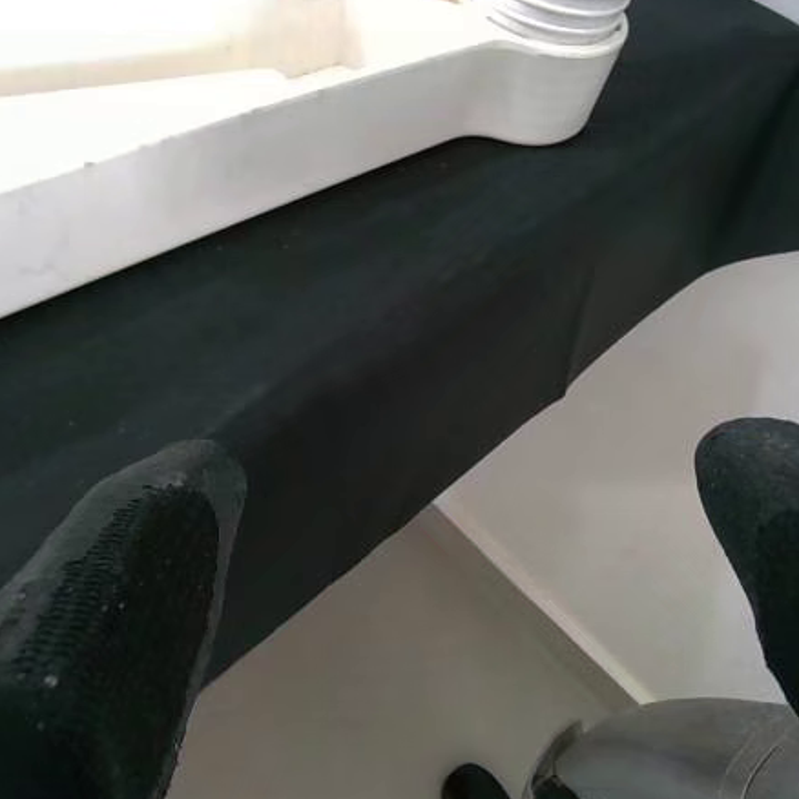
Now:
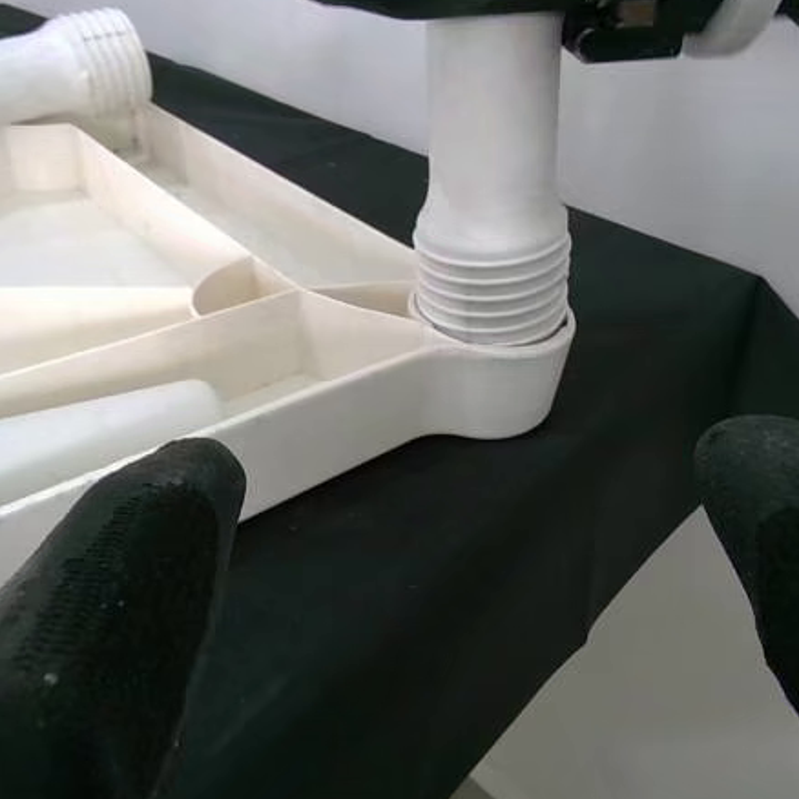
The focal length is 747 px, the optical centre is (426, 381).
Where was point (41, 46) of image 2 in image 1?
out of view
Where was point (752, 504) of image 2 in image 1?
on the gripper
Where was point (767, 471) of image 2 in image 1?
on the gripper
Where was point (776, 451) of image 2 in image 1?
on the gripper
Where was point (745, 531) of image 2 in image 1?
on the gripper
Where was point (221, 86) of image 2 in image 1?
out of view
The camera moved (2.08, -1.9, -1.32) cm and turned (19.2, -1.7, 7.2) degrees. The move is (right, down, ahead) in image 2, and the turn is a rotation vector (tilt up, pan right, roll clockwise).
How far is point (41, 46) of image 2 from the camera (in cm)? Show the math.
In image 1: out of view, so can't triangulate
Estimated depth ≈ 37.6 cm
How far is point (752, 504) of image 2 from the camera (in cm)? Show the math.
In image 1: it moves with the camera, so can't triangulate
Estimated depth ≈ 8.6 cm
